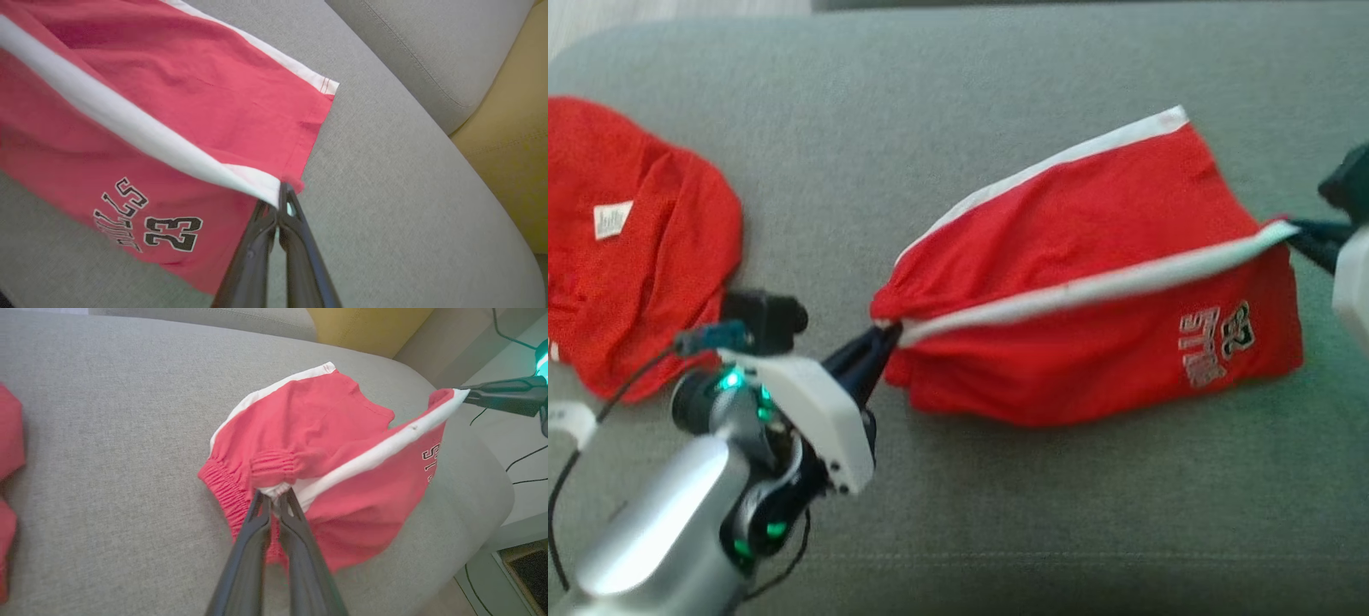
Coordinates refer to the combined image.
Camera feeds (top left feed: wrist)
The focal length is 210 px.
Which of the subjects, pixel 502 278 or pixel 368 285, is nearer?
pixel 368 285

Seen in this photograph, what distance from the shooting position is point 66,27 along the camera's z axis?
0.157 m

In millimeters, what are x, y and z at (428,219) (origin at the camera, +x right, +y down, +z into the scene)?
(202, 64, 274)

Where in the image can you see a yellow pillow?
(510, 140)

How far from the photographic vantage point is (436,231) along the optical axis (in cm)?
27.3

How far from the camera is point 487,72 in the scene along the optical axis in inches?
20.98

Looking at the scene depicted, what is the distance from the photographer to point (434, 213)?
281 mm

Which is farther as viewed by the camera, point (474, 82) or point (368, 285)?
point (474, 82)

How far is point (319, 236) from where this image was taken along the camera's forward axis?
223 mm

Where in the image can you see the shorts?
(150, 128)

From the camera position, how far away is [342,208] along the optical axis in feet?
0.788

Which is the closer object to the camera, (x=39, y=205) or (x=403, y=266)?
(x=39, y=205)

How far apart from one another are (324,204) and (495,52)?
80.9 centimetres

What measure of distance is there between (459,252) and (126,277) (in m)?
0.388

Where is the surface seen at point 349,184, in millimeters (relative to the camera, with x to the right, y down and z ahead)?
(89, 16, 250)

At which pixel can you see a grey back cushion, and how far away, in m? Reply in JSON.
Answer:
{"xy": [429, 42], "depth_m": 0.476}

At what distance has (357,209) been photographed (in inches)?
9.70

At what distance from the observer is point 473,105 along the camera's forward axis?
0.469 meters

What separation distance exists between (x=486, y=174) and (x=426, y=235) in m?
0.273

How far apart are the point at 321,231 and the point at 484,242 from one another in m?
0.273
